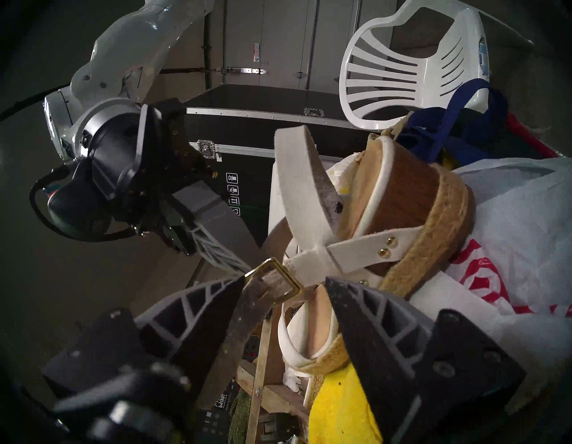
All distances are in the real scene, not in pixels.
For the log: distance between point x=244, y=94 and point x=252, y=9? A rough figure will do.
1.8 m
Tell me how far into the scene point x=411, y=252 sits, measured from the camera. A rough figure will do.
0.1 m
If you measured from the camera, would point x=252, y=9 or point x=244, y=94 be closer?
point x=244, y=94
